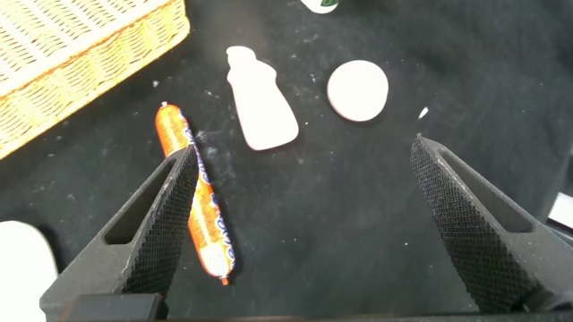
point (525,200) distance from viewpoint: 35.3cm.
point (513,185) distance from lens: 35.7cm.
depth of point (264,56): 34.3cm.
